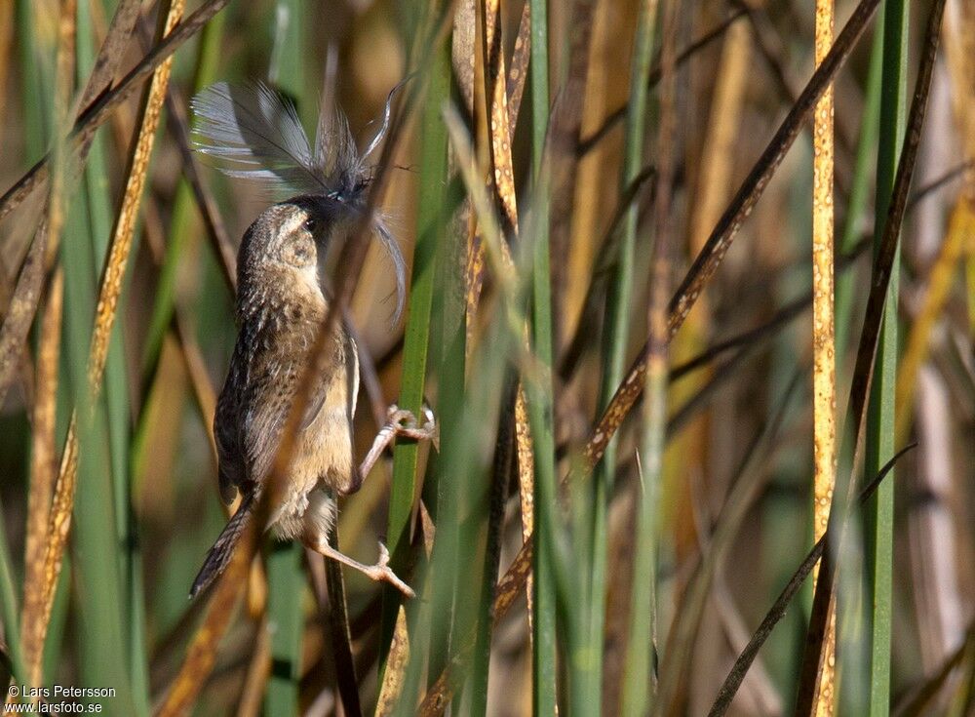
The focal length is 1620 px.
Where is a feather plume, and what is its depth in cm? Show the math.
Pixel: (290, 154)
Edge pixels: (200, 92), (405, 261)
Size in the image = √((405 - 200)² + (261 - 92)²) = 266 px
True size ≈ 7.0 cm
Distance from the camera = focal length × true size / size in the image = 1620 × 7.0 / 266 = 42.6 cm
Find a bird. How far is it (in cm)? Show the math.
Pixel: (288, 321)
Edge pixels: (280, 95), (292, 536)
Size in the image = √((292 - 280)² + (536 - 95)²) = 441 px
True size ≈ 12.4 cm
Distance from the camera = focal length × true size / size in the image = 1620 × 12.4 / 441 = 45.6 cm
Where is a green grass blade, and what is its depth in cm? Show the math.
Pixel: (419, 336)
Edge pixels: (400, 701), (439, 48)
Size in the image = √((439 - 400)² + (701 - 48)²) = 654 px
True size ≈ 14.9 cm
Distance from the camera = focal length × true size / size in the image = 1620 × 14.9 / 654 = 36.9 cm
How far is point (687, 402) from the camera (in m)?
0.52
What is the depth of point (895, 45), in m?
0.34
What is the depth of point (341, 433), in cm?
45.8
